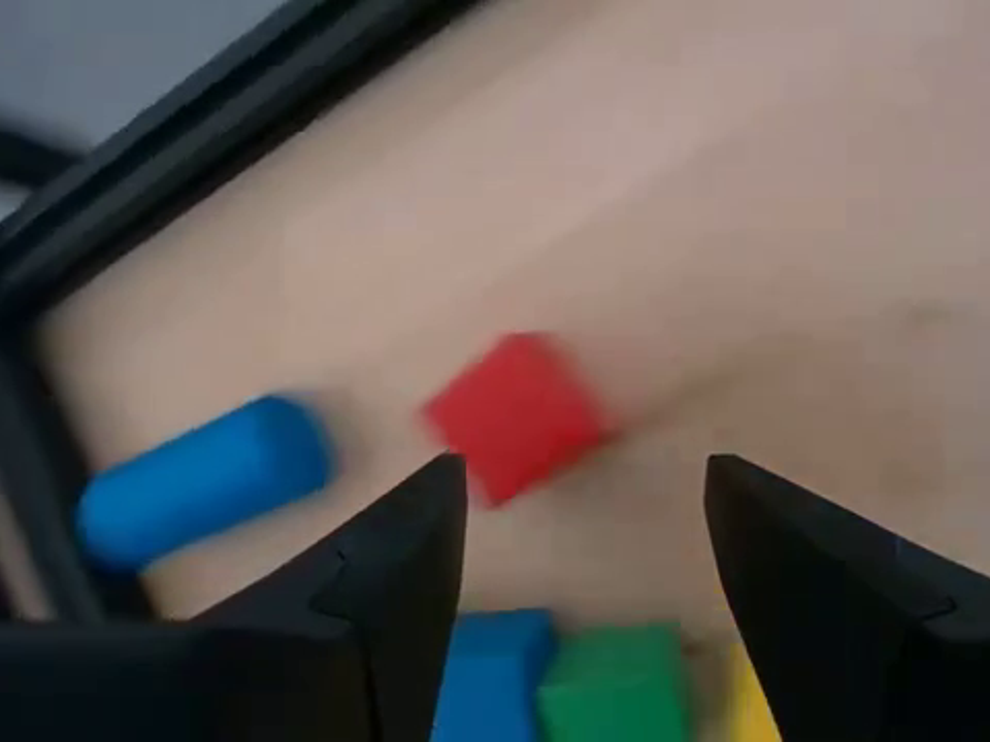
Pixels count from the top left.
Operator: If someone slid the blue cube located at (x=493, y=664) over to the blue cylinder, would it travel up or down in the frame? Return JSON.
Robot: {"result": "up"}
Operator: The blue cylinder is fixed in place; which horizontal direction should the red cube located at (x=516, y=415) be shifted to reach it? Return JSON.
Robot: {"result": "left"}
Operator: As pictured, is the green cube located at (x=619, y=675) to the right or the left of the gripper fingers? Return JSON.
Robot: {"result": "right"}
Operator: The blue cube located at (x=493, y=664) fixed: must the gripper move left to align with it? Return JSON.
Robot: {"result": true}
